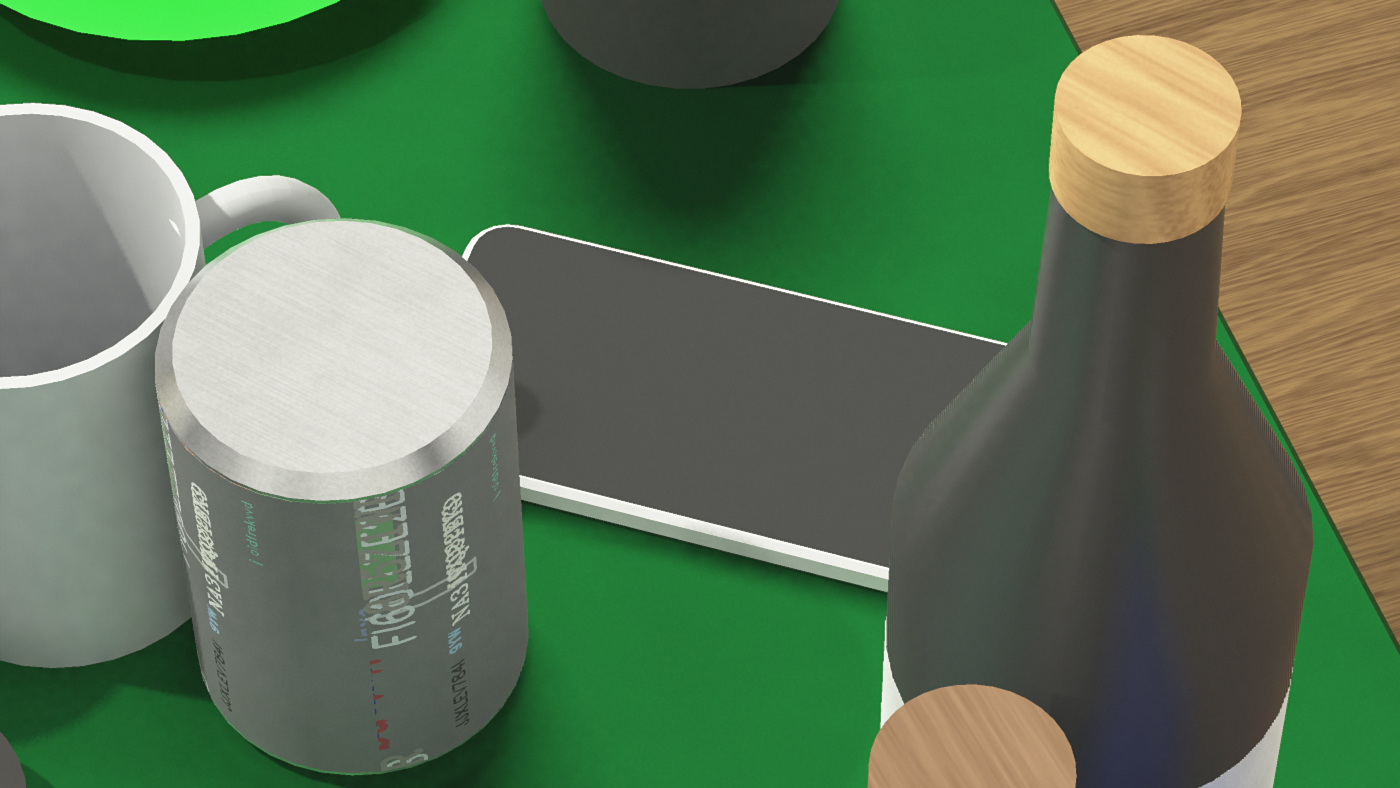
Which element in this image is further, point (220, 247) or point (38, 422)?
point (220, 247)

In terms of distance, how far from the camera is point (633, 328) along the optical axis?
110.3 cm

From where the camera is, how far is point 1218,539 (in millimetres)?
817

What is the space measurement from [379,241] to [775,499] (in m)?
0.132

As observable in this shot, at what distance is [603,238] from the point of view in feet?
3.710

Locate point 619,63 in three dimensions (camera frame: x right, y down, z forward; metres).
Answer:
(-0.020, -0.081, 1.158)

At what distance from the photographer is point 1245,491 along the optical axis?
2.689 ft

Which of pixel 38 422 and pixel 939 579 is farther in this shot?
pixel 38 422

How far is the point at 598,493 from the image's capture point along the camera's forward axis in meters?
1.074

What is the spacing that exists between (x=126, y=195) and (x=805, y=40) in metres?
0.206

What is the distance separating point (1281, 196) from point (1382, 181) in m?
0.045

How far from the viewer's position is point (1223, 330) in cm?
111.3

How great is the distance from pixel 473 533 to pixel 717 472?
10.8cm

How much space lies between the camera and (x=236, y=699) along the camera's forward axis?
1.028 m

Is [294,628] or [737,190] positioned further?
[737,190]

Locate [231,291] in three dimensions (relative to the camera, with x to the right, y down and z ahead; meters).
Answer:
(-0.097, -0.021, 0.980)

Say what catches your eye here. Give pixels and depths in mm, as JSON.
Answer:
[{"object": "mug", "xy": [100, 414], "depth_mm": 989}, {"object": "can", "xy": [347, 492], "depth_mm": 952}]

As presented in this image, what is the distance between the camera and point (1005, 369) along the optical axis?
2.680ft
